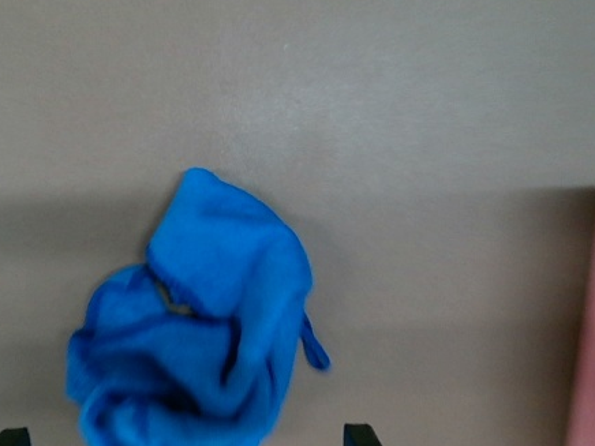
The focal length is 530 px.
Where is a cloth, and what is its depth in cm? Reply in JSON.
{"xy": [182, 353], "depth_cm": 24.2}
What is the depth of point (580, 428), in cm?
26.9
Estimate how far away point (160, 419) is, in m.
0.229
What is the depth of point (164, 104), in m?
0.250
